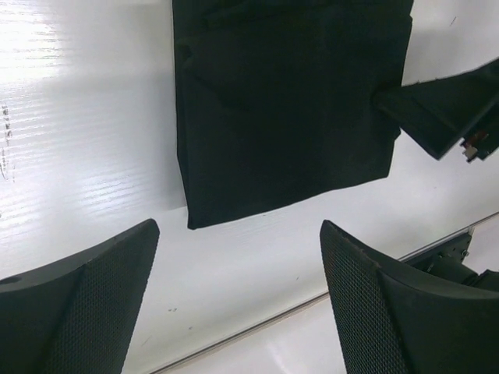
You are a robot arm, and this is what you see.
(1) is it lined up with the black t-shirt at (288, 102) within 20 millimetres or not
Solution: No
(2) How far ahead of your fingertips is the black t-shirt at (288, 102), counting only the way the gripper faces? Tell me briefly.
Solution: The black t-shirt at (288, 102): 135 millimetres.
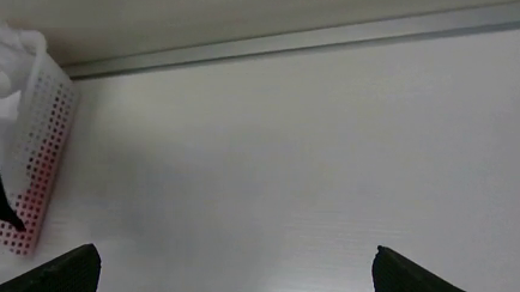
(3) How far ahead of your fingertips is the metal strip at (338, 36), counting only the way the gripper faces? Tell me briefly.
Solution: The metal strip at (338, 36): 394 millimetres.
